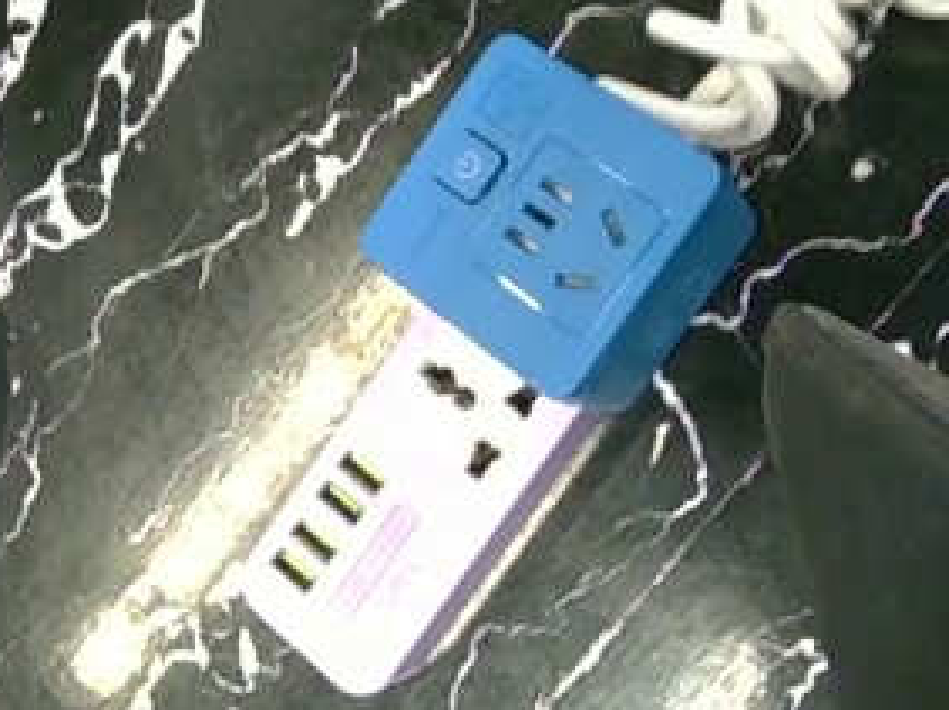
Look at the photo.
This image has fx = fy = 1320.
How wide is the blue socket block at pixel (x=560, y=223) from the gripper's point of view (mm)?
71 millimeters
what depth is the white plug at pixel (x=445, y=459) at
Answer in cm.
33.1 centimeters
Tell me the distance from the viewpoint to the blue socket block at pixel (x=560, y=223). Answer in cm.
27.1 centimeters
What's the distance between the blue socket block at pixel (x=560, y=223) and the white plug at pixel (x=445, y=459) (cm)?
8.8 centimeters
